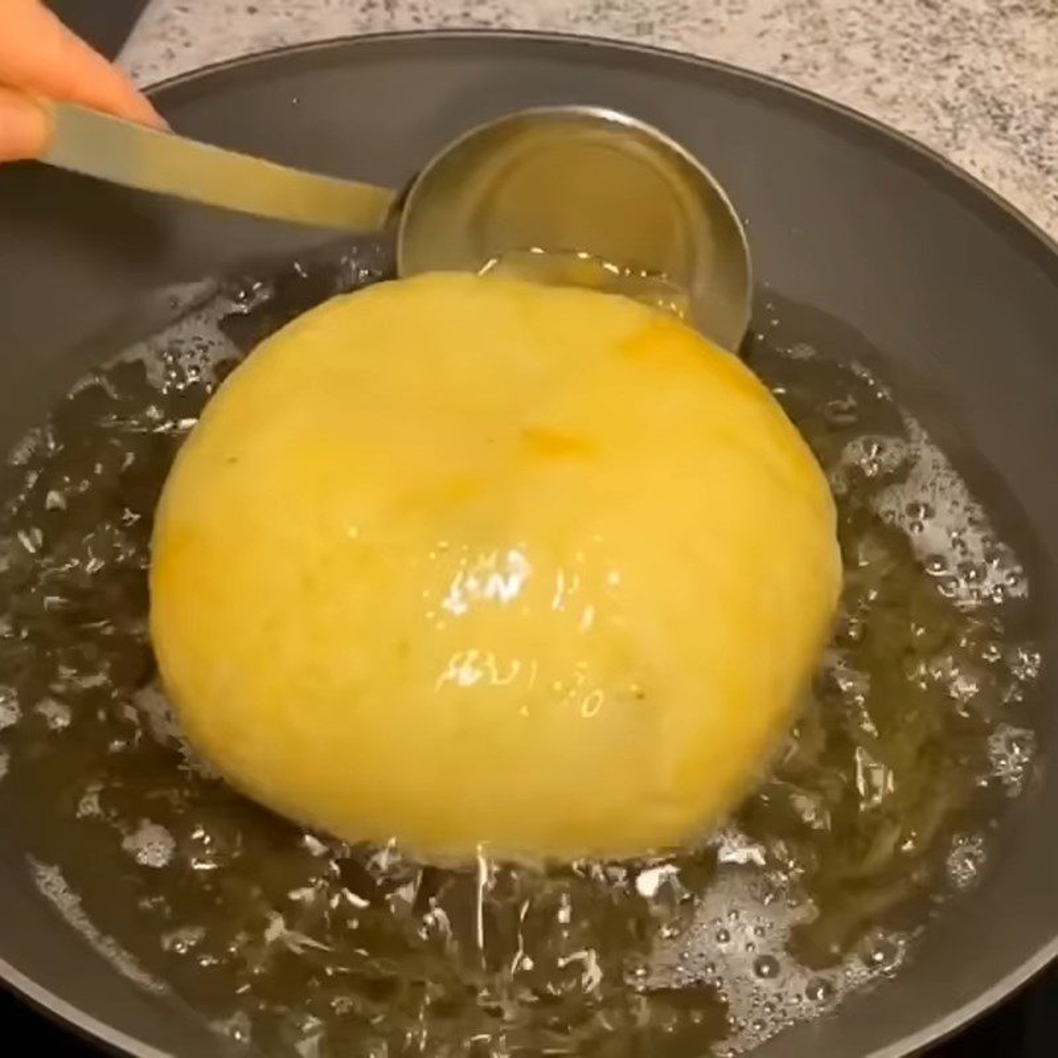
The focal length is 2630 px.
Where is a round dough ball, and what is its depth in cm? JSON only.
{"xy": [495, 571], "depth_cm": 57.9}
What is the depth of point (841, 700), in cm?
63.5
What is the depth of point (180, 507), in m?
0.607
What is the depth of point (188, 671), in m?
0.595
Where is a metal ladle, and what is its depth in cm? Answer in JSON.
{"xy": [482, 204], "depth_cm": 67.4}
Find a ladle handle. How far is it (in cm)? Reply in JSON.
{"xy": [208, 173], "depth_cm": 64.6}
